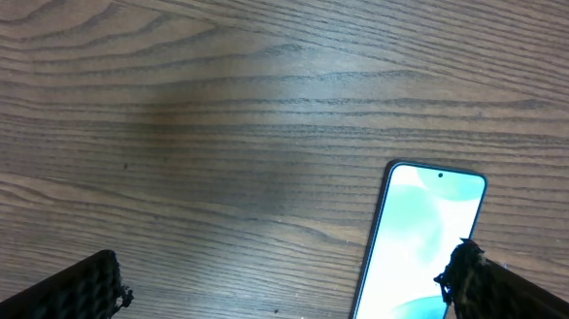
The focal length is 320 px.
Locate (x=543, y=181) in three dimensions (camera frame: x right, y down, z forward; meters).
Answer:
(0.201, 0.017, 0.247)

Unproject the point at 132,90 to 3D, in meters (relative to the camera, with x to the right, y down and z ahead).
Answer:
(-0.099, -0.045, 0.202)

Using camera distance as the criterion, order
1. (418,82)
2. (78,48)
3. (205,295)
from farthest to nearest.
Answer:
(205,295)
(418,82)
(78,48)

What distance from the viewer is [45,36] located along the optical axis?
0.19 meters

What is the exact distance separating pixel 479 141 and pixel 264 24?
175 millimetres

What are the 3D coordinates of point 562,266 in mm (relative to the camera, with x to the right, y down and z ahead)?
(232, 89, 267)

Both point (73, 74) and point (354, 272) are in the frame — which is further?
point (354, 272)

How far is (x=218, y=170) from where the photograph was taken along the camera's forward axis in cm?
21.9

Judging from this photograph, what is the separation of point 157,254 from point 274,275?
88 mm

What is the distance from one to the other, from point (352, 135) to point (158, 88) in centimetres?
13.5

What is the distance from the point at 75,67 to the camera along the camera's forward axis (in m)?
0.20

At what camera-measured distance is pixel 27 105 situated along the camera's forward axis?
19.7cm

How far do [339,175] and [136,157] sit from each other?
142mm

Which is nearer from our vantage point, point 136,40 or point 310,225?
point 136,40

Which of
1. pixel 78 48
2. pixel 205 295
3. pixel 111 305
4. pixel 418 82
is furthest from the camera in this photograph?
pixel 205 295

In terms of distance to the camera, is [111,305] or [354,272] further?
[354,272]

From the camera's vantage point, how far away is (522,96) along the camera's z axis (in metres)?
0.23

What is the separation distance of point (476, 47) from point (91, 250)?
30.7 cm

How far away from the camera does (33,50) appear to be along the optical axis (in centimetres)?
19.1

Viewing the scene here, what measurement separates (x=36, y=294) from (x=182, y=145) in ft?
0.51

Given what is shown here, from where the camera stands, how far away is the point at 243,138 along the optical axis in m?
0.22

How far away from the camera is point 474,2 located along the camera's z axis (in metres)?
0.21

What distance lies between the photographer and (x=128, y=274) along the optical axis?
230 millimetres
